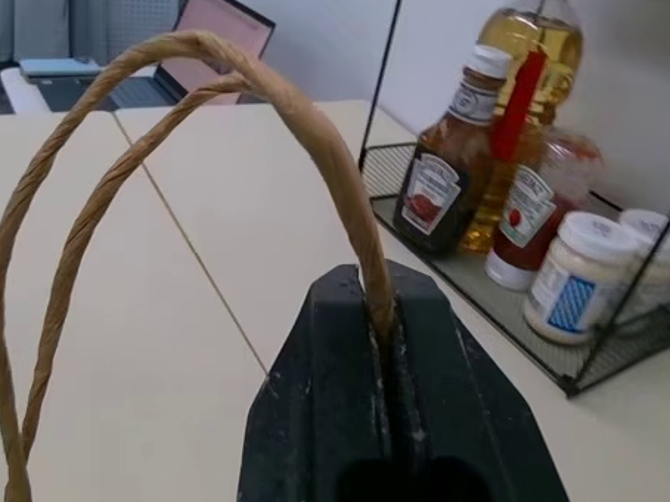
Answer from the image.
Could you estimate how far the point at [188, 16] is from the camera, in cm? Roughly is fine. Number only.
116
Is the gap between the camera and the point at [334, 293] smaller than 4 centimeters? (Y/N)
N
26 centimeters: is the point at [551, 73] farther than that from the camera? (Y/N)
Y
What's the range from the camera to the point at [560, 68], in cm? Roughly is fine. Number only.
52
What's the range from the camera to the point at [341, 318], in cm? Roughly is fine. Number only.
7
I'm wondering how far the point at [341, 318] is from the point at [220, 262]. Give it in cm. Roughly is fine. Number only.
44
